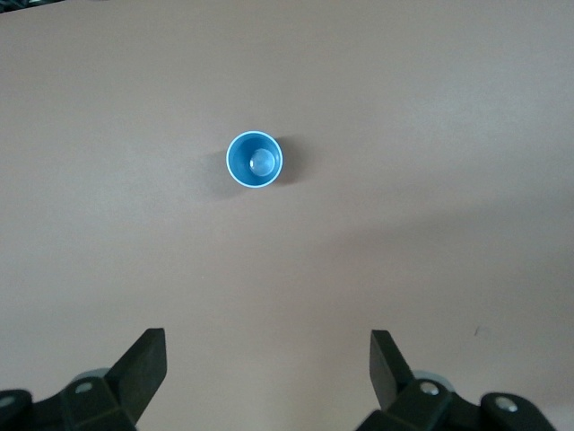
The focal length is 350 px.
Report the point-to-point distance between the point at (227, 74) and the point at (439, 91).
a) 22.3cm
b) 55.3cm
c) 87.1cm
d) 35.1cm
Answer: d
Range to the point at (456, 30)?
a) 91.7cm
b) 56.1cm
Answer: b
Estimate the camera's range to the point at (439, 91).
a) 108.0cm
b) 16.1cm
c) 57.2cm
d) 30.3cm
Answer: c
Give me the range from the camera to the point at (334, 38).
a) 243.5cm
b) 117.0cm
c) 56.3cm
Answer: c
